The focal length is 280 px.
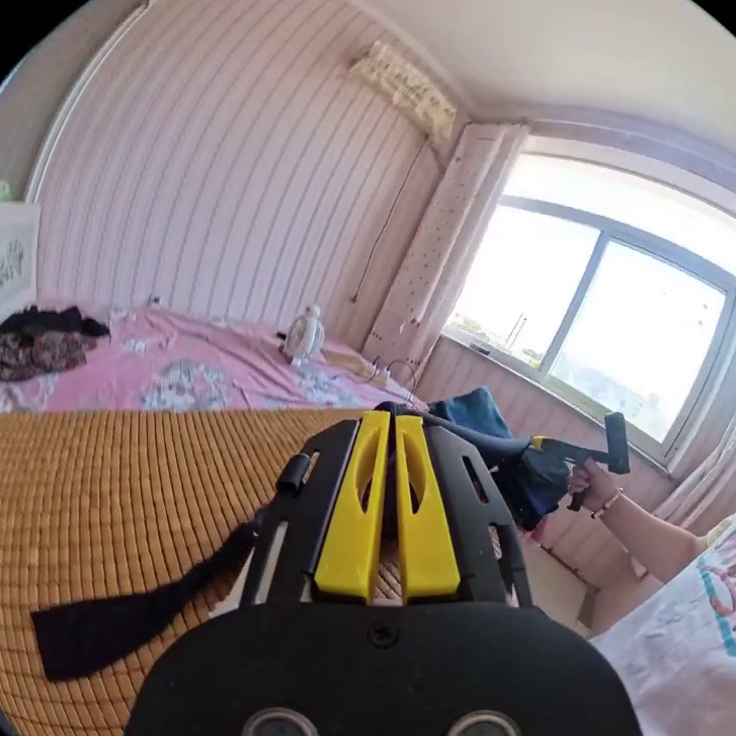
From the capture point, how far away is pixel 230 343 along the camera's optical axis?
1985 millimetres

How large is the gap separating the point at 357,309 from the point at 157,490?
2983 millimetres

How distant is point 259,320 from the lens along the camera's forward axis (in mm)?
2805

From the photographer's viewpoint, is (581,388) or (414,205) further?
(414,205)

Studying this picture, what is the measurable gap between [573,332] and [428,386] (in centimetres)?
159.0

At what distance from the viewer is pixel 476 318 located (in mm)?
3012

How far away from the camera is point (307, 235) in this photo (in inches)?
105.25

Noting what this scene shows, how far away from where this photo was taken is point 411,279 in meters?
3.194

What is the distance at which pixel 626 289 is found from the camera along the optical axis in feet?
6.472

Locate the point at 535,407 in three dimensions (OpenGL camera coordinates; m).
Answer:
(1.480, -0.315, -2.235)

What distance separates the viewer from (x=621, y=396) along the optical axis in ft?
6.250

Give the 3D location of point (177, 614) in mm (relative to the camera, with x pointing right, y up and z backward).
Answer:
(-449, -518, -395)

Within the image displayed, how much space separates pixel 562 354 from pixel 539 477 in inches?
69.39

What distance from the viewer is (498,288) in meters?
2.882

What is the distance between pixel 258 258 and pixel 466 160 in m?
2.566

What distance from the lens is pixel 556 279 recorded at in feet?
8.057

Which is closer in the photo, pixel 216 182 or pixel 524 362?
pixel 216 182

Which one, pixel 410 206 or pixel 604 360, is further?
pixel 410 206

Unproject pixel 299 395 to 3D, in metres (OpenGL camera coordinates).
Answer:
(-0.407, -0.154, -1.654)

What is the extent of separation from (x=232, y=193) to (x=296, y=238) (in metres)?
0.754

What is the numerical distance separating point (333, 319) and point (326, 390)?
161.0 centimetres
